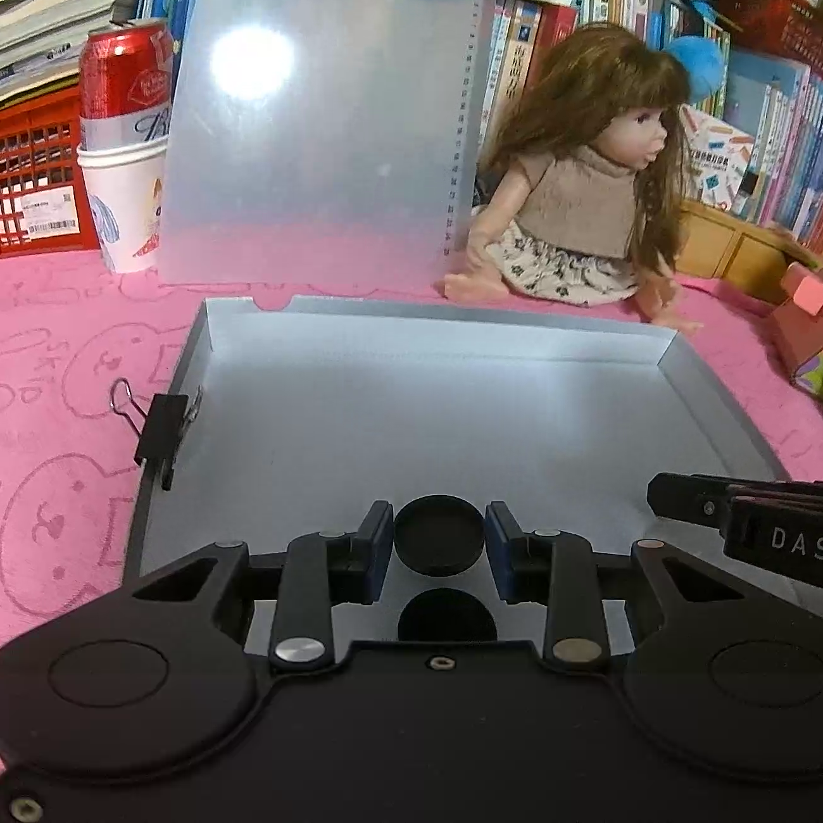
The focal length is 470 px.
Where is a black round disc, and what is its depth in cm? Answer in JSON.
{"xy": [439, 535], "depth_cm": 16.5}
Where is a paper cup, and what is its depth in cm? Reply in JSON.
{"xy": [126, 211], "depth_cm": 25.0}
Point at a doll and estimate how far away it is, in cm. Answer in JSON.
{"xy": [578, 184], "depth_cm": 32.0}
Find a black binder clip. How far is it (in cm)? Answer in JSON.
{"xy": [159, 431], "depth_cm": 15.3}
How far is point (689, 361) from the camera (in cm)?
28.6
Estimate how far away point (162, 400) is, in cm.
16.2
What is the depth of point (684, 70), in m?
0.256
